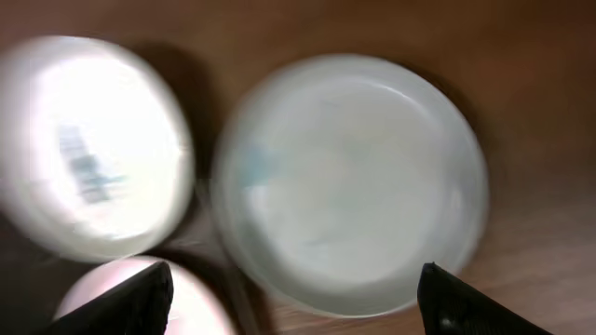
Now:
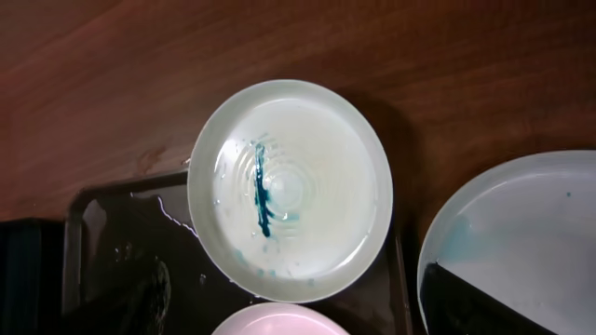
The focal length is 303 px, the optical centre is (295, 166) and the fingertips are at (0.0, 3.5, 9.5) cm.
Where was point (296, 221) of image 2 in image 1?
[116, 180]
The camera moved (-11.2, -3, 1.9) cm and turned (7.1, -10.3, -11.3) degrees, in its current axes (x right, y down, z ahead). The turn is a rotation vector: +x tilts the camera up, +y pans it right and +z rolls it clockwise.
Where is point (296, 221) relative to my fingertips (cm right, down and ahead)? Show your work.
In image 1: (116, 180)
Lens distortion: small
With the camera's turn undone = (116, 180) rotated by (-7.1, 10.3, 11.3) degrees = (179, 187)
Shift in x = 179 - 296 = -117 px
Pixels from centre = 179 - 295 = -116 px
Depth = (focal length * move right - pixels from centre * move ahead) / shift = (303 * (-11.2) - (-116) * 1.9) / (-117) = (-3393.6 - (-220.4)) / (-117) = -3173.2 / (-117) = 27.1 cm
Right of the camera = (x - centre x) * depth / focal length = (296 - 295) * 27.1 / 303 = 0.1 cm
Down from the camera = (y - centre y) * depth / focal length = (221 - 166) * 27.1 / 303 = 4.9 cm
Offset = (right, down, depth) - fingertips = (0.1, 4.9, 27.1) - (0.0, 3.5, 9.5) = (0.1, 1.4, 17.6) cm
If I closed now, would that point be between the fingertips? no
